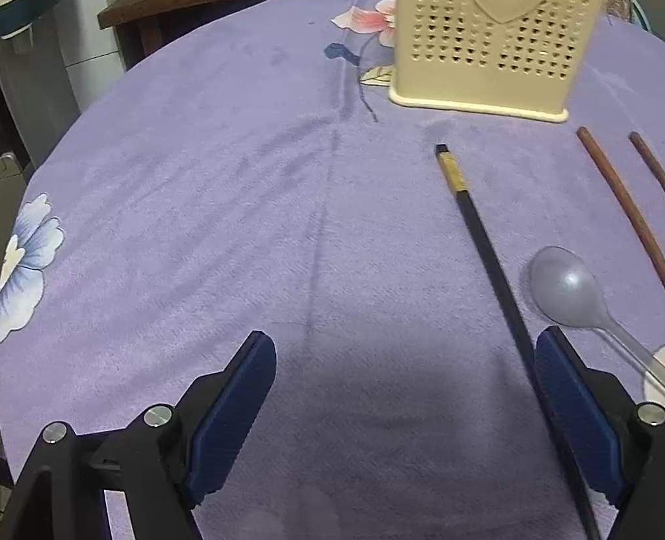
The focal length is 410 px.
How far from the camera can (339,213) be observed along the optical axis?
200 mm

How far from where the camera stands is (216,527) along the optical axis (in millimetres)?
119

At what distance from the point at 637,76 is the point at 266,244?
0.39 m

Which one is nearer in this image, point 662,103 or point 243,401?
point 243,401

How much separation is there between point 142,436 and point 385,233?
0.14m

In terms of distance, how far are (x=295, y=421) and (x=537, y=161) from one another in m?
0.20

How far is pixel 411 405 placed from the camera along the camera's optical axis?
0.14 meters

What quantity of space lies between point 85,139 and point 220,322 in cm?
21.8

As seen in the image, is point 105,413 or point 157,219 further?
point 157,219

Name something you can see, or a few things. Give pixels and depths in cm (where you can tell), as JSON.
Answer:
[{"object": "black chopstick", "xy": [484, 245], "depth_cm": 17.8}, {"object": "purple flowered tablecloth", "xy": [220, 193], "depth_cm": 21.5}, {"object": "cream perforated utensil holder", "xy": [504, 2], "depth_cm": 18.1}, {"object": "clear plastic spoon", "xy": [569, 288]}]

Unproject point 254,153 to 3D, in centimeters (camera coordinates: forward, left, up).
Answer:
(23.3, 4.8, 6.9)

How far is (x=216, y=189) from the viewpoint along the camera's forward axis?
0.22 m

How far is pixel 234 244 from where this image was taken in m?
0.19

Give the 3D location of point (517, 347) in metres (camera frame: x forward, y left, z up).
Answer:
(0.150, -0.073, -0.033)

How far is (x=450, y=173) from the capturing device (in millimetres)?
206

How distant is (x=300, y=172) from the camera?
0.22m

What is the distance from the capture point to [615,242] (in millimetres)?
175

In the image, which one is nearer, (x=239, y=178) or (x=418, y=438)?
(x=418, y=438)
